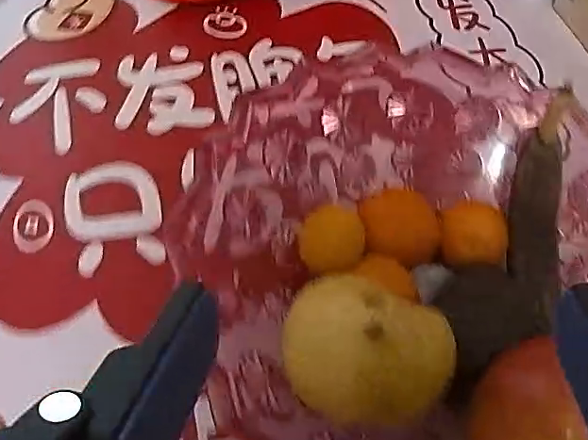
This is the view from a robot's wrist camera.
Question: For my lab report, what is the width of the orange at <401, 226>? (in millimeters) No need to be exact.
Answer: 41

